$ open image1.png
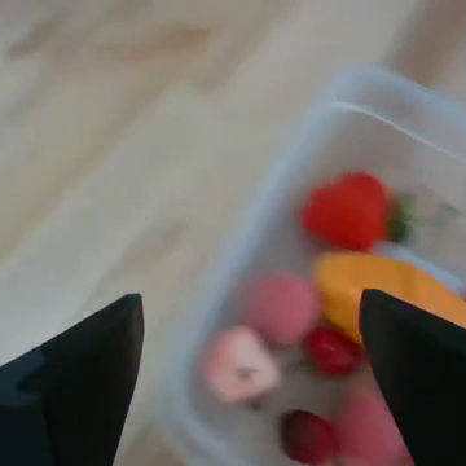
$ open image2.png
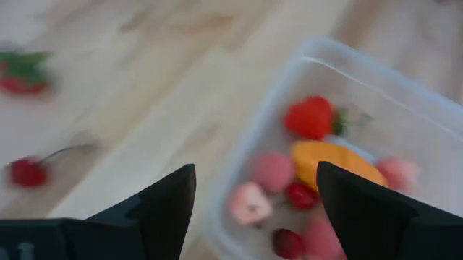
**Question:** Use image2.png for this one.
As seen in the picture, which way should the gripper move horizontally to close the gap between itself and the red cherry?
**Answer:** Right.

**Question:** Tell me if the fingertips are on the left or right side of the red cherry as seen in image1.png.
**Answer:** Left.

